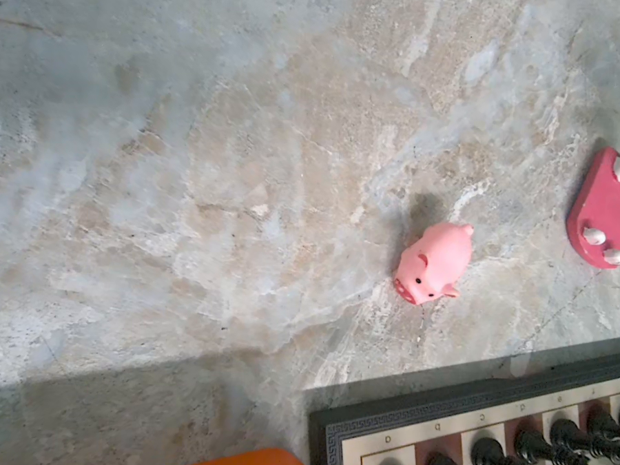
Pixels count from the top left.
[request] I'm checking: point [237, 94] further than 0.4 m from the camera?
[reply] no
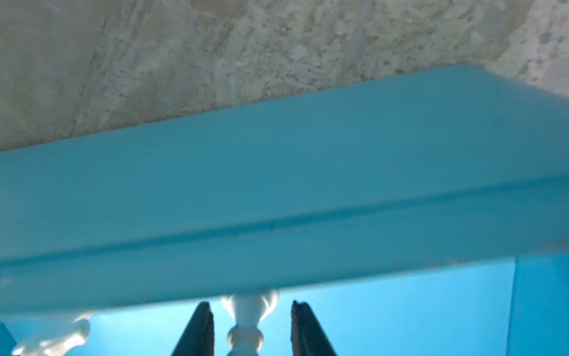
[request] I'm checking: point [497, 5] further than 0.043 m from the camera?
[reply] yes
